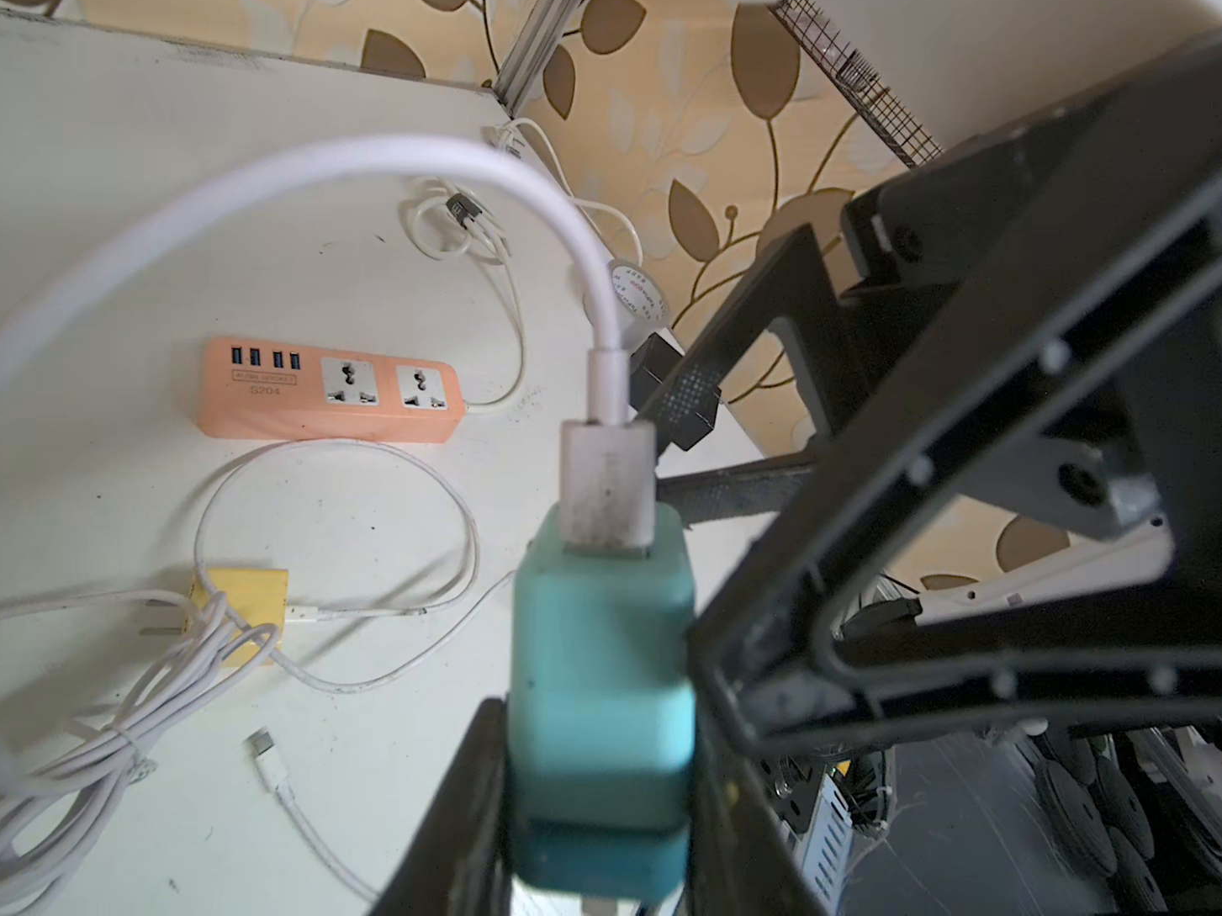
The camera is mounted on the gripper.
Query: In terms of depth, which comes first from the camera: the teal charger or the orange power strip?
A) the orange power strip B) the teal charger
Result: B)
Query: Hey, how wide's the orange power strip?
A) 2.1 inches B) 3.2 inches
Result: A)
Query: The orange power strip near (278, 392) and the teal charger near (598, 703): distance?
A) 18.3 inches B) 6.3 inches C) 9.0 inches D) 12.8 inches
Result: D)
